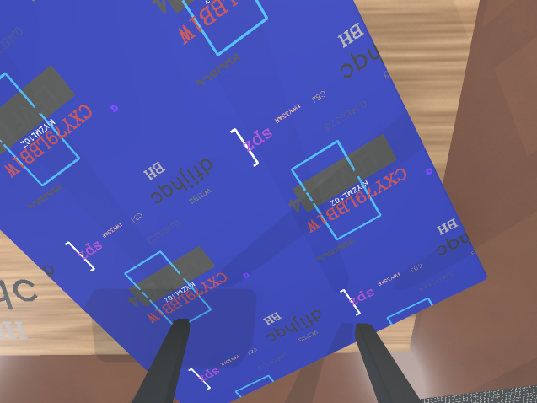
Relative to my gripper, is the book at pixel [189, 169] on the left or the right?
Should be left.
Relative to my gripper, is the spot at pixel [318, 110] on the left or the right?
Should be right.
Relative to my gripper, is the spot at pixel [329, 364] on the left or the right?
Should be right.
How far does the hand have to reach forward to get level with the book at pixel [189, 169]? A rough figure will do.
About 1 cm, forward only.
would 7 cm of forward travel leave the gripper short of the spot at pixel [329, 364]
no
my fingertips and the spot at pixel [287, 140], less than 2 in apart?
no
